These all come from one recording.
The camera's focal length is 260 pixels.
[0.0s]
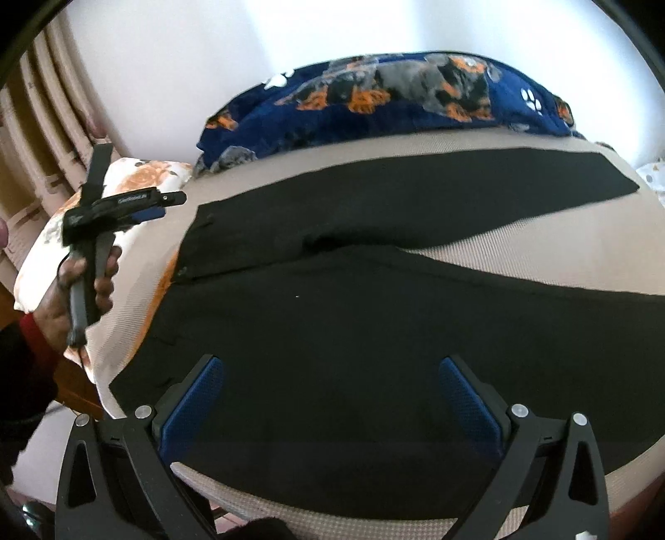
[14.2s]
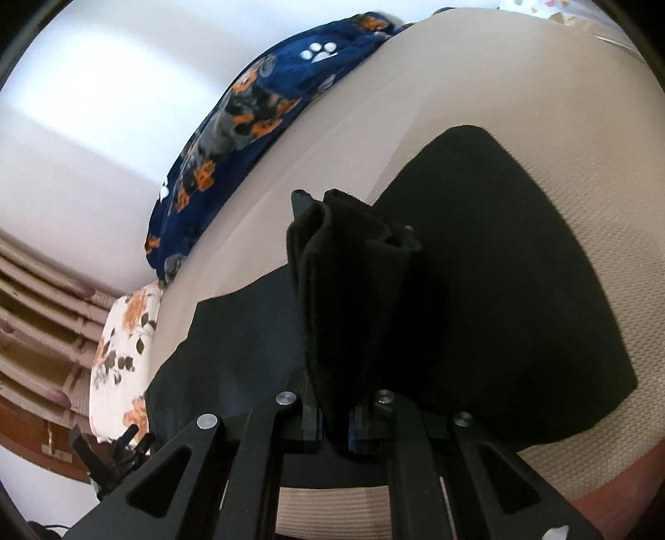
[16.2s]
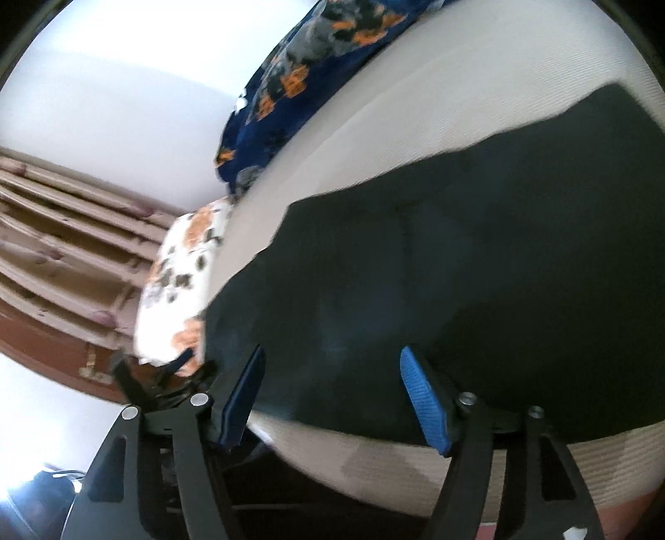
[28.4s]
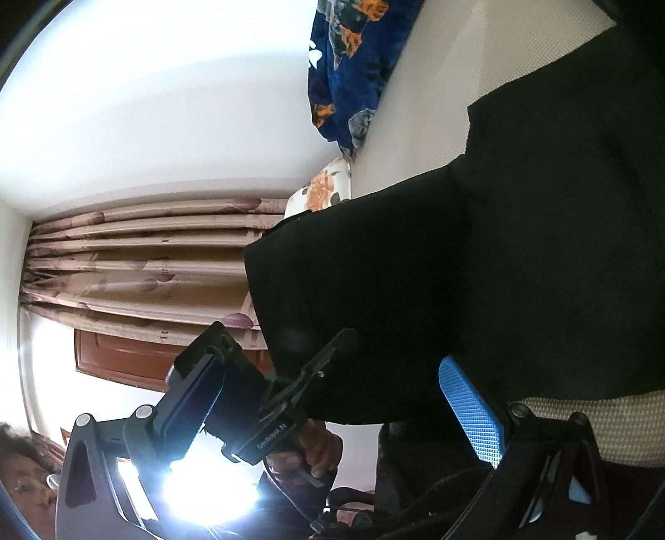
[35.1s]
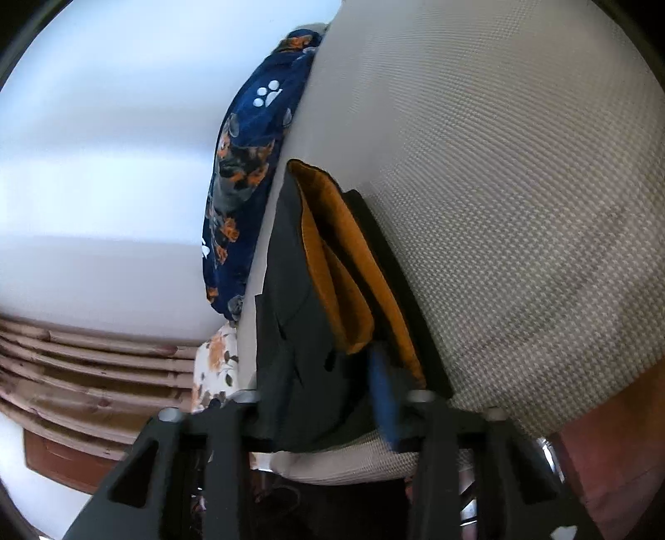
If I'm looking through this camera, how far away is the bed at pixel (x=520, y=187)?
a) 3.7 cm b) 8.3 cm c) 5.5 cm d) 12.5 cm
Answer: b
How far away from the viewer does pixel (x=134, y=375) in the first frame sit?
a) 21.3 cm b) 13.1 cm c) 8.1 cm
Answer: a
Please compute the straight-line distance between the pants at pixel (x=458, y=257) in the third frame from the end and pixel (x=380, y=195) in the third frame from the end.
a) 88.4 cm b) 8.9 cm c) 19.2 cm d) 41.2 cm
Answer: b
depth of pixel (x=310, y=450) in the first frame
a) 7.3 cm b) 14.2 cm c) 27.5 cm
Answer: b
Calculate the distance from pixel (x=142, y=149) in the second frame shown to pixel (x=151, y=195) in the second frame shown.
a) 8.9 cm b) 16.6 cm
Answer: b
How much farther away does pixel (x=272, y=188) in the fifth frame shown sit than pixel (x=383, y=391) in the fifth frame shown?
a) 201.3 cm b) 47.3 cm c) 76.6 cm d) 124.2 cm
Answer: b
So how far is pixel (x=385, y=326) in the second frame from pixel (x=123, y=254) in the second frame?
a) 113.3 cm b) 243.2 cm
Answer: a
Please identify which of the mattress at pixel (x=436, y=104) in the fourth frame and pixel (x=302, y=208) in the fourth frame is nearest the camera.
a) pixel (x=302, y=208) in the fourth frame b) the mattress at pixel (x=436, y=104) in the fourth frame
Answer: b
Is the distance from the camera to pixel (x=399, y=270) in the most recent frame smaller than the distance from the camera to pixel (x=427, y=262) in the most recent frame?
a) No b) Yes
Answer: a
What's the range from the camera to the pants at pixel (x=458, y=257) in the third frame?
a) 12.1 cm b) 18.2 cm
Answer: a
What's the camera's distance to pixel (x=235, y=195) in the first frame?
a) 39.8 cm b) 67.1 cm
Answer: a
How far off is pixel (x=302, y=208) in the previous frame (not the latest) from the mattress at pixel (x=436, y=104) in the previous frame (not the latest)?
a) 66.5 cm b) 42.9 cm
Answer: a
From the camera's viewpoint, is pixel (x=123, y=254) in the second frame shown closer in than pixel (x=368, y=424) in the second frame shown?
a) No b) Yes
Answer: a
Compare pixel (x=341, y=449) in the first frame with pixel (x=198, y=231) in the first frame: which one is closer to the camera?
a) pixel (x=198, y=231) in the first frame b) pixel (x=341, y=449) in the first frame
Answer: b
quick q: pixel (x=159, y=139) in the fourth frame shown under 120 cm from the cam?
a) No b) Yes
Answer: b
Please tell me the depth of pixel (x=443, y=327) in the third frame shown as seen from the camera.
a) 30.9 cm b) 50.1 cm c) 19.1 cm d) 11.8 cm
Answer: d
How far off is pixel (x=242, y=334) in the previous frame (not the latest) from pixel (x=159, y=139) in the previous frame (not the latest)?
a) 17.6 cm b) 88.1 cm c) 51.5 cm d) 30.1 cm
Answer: b
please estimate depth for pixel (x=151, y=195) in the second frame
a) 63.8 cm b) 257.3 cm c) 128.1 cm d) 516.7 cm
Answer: a
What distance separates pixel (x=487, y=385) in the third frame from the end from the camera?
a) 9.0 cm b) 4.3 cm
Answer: a
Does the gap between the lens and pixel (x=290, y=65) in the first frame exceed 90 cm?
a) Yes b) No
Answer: b
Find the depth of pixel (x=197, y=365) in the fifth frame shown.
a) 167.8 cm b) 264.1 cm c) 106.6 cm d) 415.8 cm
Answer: c
